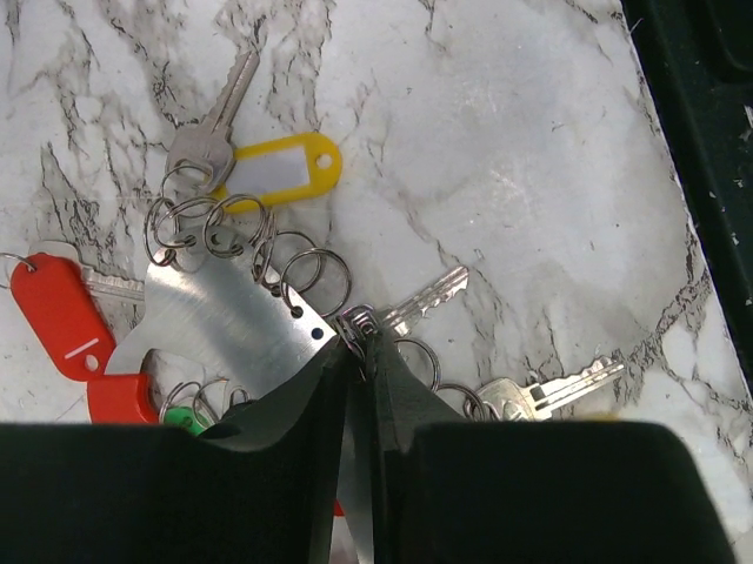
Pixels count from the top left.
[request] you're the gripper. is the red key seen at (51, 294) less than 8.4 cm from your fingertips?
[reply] no
